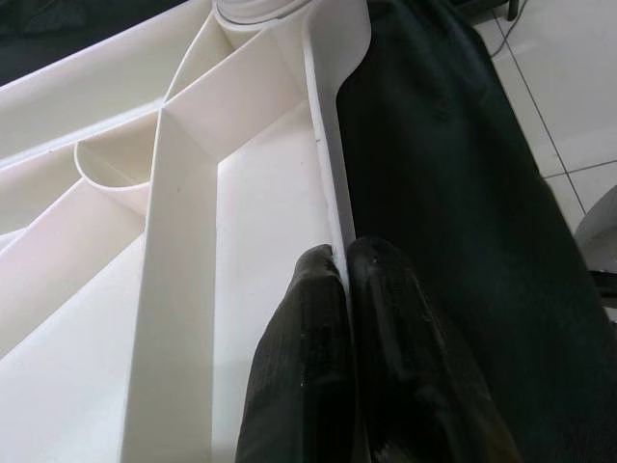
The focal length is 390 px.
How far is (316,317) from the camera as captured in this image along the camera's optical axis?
66 mm

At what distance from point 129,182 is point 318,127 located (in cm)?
10.0

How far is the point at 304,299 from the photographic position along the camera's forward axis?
7.1 centimetres

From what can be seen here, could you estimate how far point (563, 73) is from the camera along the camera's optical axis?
2.755 ft

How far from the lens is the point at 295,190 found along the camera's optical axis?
146mm

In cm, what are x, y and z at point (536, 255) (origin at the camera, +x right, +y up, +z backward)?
(6.1, -0.7, -10.8)

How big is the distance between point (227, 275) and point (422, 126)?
0.087 meters

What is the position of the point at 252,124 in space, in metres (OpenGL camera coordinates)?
(-0.026, 0.044, -0.165)

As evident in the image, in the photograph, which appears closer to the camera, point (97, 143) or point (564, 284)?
point (564, 284)

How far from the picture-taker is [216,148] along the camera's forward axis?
0.547 feet

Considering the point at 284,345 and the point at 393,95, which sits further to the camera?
the point at 393,95

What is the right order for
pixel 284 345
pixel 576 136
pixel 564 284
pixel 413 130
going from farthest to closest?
1. pixel 576 136
2. pixel 413 130
3. pixel 564 284
4. pixel 284 345

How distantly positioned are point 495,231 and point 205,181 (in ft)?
0.353

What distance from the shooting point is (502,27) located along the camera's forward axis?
913 mm

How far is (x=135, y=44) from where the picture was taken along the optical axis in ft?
0.591

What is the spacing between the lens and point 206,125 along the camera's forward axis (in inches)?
6.28

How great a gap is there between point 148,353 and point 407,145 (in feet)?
0.344

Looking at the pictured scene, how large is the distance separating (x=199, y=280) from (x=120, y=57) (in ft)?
0.401

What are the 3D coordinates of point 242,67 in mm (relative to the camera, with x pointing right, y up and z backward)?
(-27, 61, -148)

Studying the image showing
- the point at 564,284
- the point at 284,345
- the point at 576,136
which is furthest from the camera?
the point at 576,136

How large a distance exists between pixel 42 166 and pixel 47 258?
5.2cm

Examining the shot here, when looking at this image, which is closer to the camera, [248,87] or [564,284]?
[564,284]

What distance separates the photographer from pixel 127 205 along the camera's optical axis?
15.8 cm
